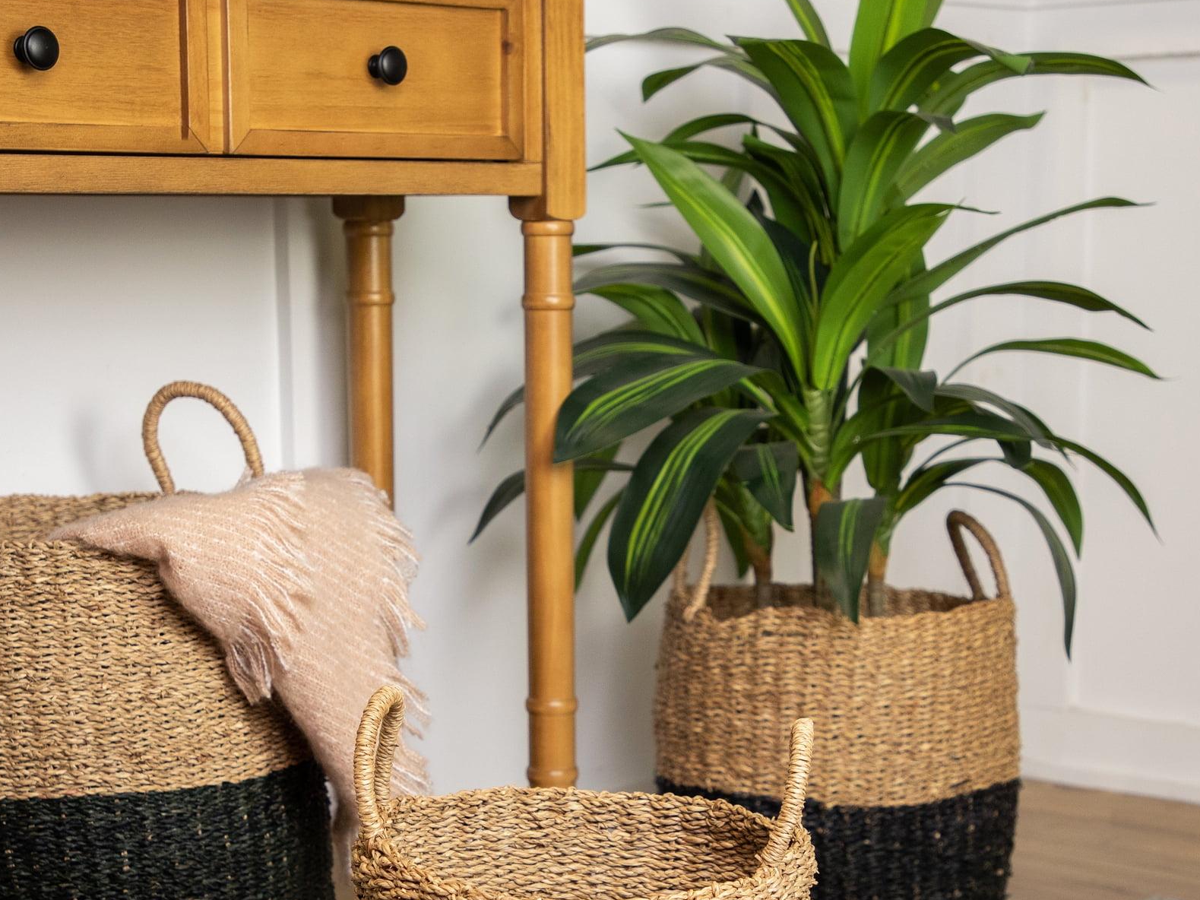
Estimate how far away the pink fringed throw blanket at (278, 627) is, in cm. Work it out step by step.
Endpoints: (55, 528), (353, 832)
Real span: about 32.5 cm
Apparent span = sqrt((353 - 55)^2 + (832 - 528)^2) = 426 px
Focal length: about 2090 px
Distance = focal length * real span / apparent span = 2090 * 32.5 / 426 = 159.4 cm
